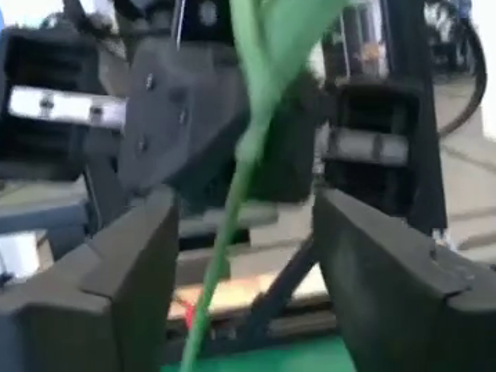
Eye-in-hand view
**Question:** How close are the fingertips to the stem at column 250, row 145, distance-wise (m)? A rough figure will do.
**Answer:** The stem at column 250, row 145 is 0.02 meters away.

